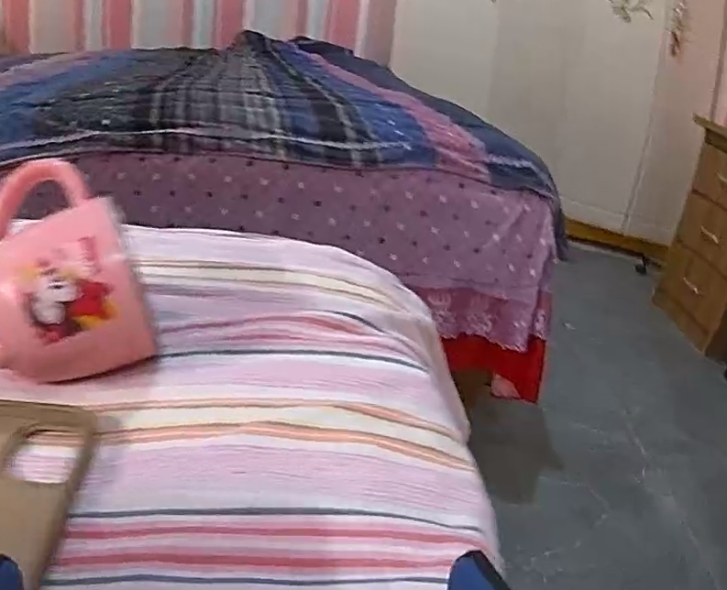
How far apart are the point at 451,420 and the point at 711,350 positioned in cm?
184.9

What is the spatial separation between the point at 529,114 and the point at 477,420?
1.547m

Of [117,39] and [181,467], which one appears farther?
[117,39]

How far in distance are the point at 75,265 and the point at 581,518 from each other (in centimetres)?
95.8

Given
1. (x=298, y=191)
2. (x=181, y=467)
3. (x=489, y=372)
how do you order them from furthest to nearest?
(x=489, y=372), (x=298, y=191), (x=181, y=467)

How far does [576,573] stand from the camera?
2.597 ft

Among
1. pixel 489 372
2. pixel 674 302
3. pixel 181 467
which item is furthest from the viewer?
pixel 674 302

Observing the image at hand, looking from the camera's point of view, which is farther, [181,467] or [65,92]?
[65,92]

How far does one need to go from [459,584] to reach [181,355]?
0.186 m

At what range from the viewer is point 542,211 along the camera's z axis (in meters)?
0.847

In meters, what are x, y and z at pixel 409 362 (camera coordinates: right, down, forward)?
(0.024, 0.034, 0.290)

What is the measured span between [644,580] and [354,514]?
88.3cm

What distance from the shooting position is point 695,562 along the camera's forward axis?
85.3 cm

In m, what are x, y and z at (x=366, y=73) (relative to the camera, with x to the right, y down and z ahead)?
(0.038, -0.705, 1.713)

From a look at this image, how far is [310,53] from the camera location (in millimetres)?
2211

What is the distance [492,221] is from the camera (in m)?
0.834

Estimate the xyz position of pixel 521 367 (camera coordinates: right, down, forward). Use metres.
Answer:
(0.270, 0.113, 0.932)

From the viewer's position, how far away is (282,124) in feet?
2.666

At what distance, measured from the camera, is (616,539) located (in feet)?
2.876

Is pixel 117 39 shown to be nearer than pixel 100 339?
No

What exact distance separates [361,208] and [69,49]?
231.6 centimetres

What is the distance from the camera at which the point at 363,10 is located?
8.203ft

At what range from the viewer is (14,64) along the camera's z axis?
154.2 cm
